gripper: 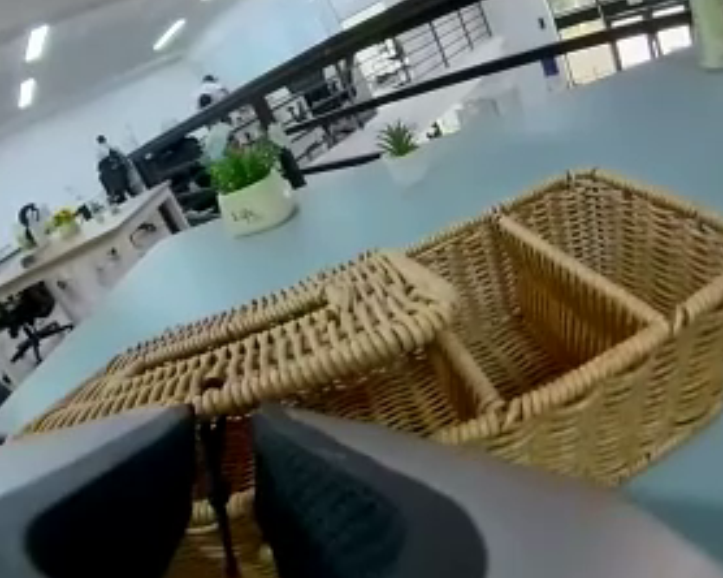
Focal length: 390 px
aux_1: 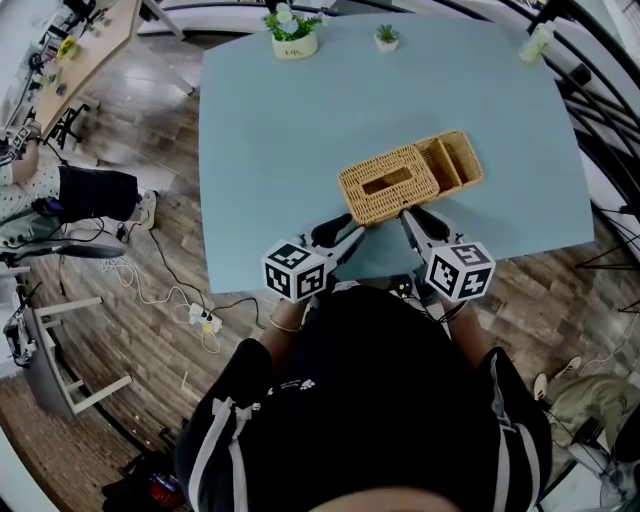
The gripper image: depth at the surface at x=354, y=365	14 cm.
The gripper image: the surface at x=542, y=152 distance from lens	47 cm.
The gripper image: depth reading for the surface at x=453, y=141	63 cm.
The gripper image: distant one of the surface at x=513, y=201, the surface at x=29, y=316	The surface at x=29, y=316.
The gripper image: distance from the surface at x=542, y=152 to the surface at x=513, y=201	30 cm.
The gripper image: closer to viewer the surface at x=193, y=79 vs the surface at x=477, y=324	The surface at x=477, y=324.
